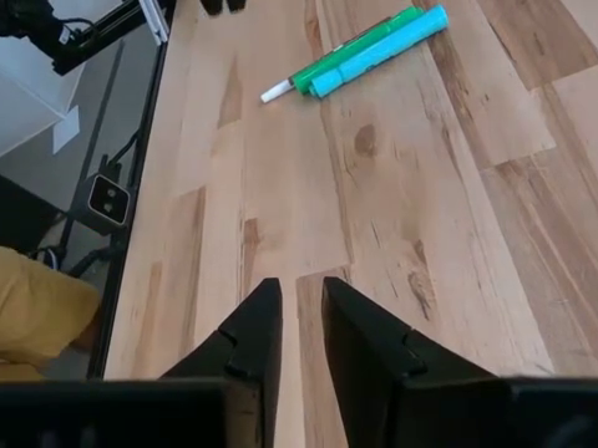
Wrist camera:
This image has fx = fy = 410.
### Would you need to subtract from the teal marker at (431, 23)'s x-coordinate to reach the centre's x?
yes

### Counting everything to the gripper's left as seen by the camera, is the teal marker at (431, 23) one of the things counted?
no

